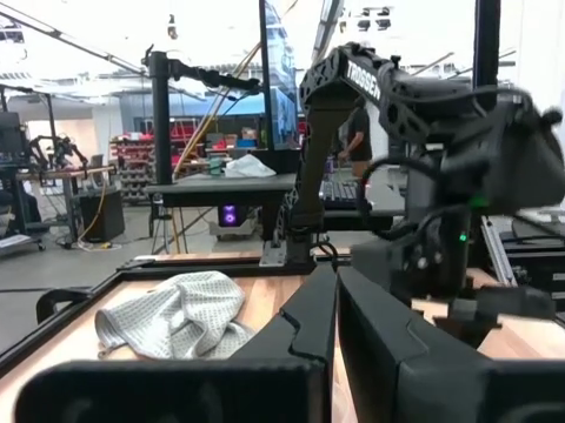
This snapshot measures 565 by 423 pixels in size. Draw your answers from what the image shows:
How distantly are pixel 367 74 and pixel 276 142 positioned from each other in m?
0.82

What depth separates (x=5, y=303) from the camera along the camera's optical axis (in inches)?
103.48

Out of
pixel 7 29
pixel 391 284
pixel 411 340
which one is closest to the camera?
pixel 411 340

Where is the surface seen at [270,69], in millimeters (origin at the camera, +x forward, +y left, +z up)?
(1200, 37, 444)

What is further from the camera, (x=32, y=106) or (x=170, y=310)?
(x=32, y=106)

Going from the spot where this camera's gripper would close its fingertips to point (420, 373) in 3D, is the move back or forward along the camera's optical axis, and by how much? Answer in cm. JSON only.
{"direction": "back", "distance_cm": 5.9}

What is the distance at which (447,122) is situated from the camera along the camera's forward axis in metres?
0.31

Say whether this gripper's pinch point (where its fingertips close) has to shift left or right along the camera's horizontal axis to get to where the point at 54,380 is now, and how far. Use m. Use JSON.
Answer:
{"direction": "left", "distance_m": 0.036}

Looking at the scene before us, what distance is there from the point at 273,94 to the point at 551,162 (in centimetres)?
104.0

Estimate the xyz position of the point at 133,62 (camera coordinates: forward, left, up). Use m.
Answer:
(4.629, 1.771, 1.777)

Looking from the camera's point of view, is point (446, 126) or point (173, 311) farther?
point (173, 311)

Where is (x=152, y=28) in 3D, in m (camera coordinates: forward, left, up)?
(4.476, 1.499, 2.118)

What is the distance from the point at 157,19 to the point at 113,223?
2.39 m

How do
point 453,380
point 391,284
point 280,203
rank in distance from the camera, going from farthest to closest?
point 280,203 > point 391,284 > point 453,380

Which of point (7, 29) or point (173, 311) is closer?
point (173, 311)

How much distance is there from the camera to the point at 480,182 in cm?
27.2

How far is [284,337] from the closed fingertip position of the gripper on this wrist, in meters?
0.05

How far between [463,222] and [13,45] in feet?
19.18

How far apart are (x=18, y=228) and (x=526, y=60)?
16.626 ft

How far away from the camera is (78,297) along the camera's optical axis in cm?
67.1

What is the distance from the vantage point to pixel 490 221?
737mm

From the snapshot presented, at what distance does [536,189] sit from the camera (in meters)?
0.25

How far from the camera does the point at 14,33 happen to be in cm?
460.3

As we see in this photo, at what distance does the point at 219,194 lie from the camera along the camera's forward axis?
1.15 meters

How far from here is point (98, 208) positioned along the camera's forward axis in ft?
12.51

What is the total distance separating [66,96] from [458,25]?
15.812 ft

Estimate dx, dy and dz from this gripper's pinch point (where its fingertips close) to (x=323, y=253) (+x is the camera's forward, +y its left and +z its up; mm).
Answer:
(729, -75, -72)
